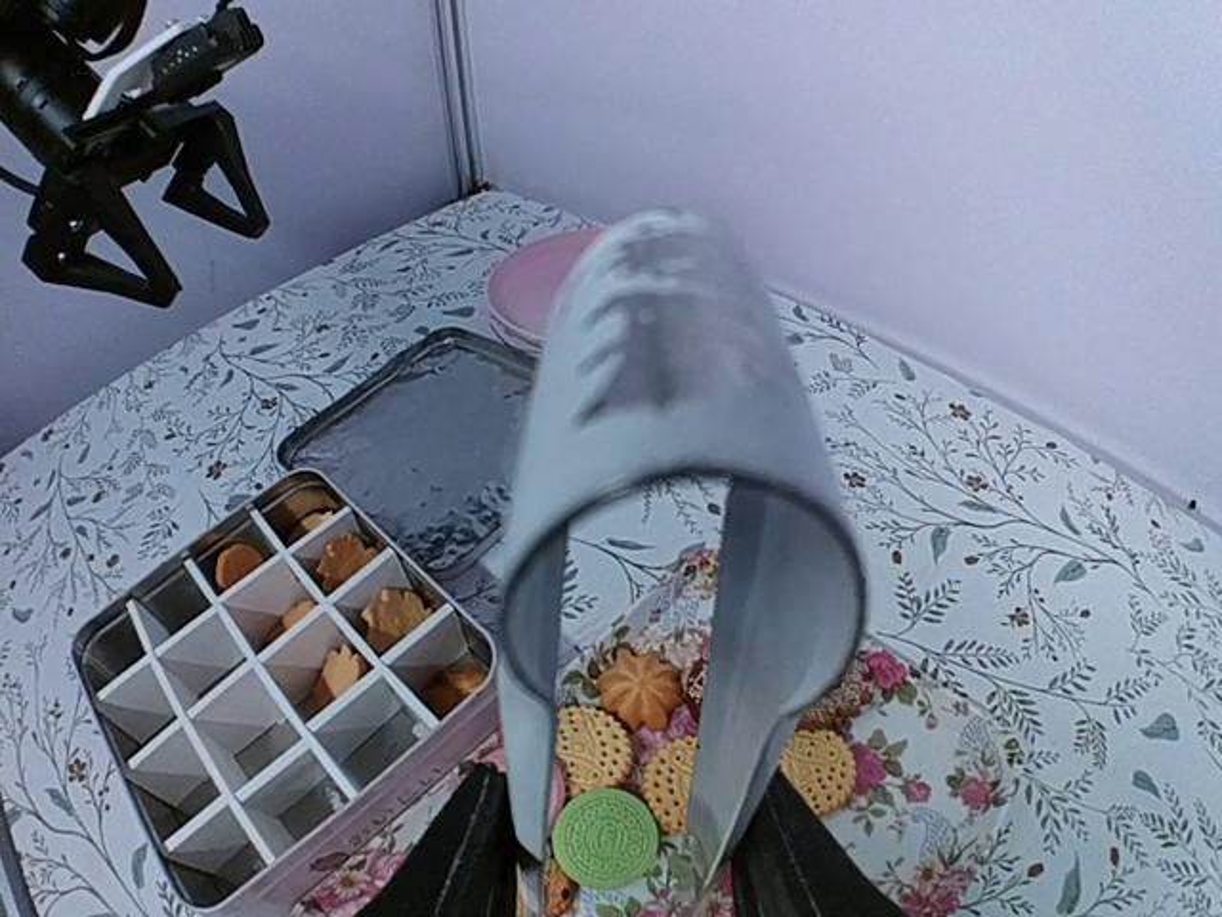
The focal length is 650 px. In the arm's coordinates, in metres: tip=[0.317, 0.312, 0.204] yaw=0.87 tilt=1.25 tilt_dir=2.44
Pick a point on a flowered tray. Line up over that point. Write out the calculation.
Flowered tray: at (923, 820)
Going straight down, the gripper lands at: (633, 916)
Offset right in the picture ≈ 0.134 m
Offset up in the picture ≈ 0.027 m
Picture right, in the arm's axes = (cos(yaw), sin(yaw)) = (cos(0.87), sin(0.87)) = (0.645, 0.764)
Picture up, in the arm's axes = (-sin(yaw), cos(yaw)) = (-0.764, 0.645)
Move = offset right · picture right + offset up · picture up = 0.134 · (0.645, 0.764) + 0.027 · (-0.764, 0.645) = (0.066, 0.120) m
New position = tip + move = (0.317, 0.312) + (0.066, 0.120) = (0.383, 0.432) m
Distance to move = √(0.066² + 0.120²) = 0.137 m
Lined up already (within 0.02 m)? 0.137 ≥ 0.02, so no
